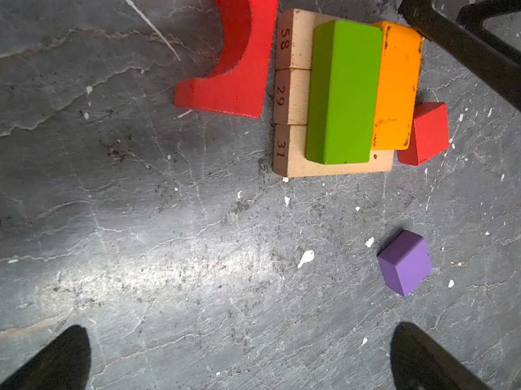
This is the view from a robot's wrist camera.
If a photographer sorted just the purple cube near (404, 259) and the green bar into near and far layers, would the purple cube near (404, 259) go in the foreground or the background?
the background

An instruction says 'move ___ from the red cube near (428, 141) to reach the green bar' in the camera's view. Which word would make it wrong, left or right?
right

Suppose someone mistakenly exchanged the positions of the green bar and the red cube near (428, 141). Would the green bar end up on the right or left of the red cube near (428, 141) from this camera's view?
right

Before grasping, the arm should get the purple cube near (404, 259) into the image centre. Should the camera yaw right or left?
right

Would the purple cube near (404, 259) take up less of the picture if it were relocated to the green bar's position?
no

